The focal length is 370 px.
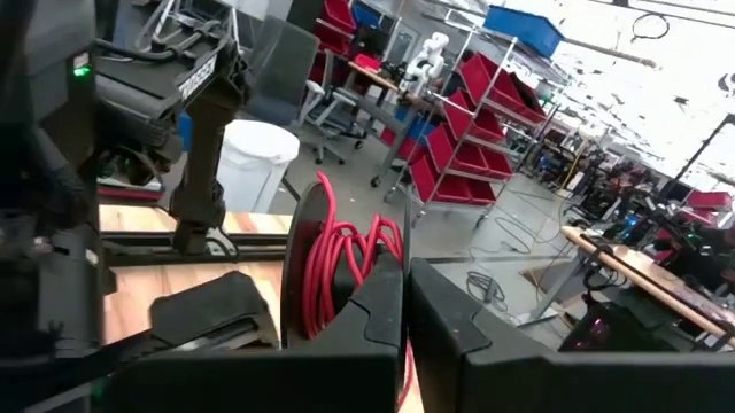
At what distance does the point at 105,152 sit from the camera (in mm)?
214

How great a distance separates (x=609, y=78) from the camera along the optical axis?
16.154 feet

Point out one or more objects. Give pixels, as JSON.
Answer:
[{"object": "red cord", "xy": [314, 281]}]

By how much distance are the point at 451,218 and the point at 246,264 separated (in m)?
3.514

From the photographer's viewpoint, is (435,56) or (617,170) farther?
(617,170)

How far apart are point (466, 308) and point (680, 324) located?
2974mm

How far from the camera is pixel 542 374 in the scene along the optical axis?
0.037m

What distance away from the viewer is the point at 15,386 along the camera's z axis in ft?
0.393

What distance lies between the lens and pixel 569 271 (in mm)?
2702

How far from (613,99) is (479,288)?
12.736 feet

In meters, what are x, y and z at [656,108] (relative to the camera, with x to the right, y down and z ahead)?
(3.710, -1.293, 4.754)

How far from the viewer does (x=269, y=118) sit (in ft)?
9.037

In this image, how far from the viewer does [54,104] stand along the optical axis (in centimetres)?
13.7

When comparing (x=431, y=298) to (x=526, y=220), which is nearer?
(x=431, y=298)

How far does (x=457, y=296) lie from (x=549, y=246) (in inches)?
197.16

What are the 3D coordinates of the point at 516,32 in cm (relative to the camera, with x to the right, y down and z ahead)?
(117.0, -140.2, 294.1)

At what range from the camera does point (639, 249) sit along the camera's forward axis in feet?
9.164

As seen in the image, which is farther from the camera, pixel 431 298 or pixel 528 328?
pixel 528 328
